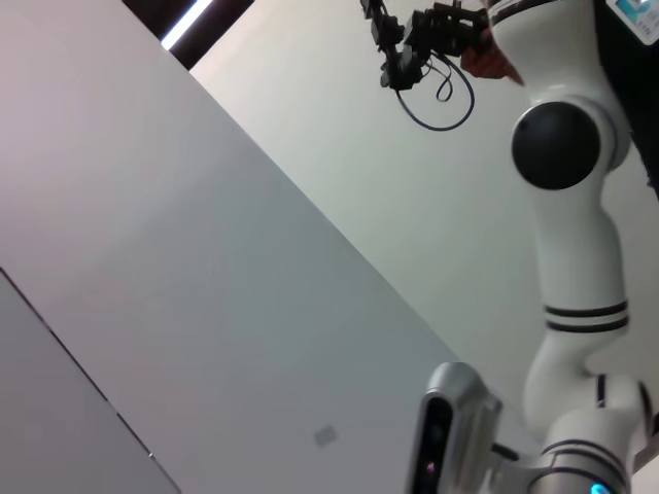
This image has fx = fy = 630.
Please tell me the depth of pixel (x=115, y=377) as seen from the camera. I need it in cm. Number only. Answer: 88
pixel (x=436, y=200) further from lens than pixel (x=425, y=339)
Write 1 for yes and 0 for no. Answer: 1
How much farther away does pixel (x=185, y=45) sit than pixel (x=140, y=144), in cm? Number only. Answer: 170
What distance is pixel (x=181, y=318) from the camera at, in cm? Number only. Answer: 88
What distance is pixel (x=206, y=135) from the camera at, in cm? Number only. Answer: 92
